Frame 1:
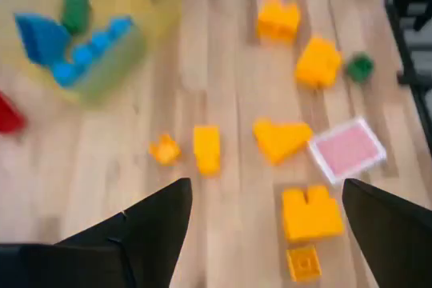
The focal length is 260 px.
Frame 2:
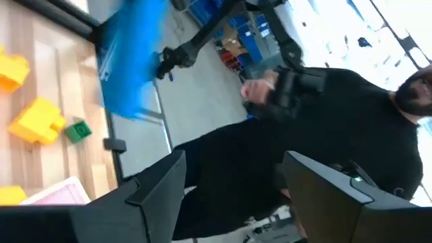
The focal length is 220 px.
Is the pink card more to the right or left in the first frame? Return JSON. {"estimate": "right"}
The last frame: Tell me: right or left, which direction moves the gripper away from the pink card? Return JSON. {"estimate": "right"}
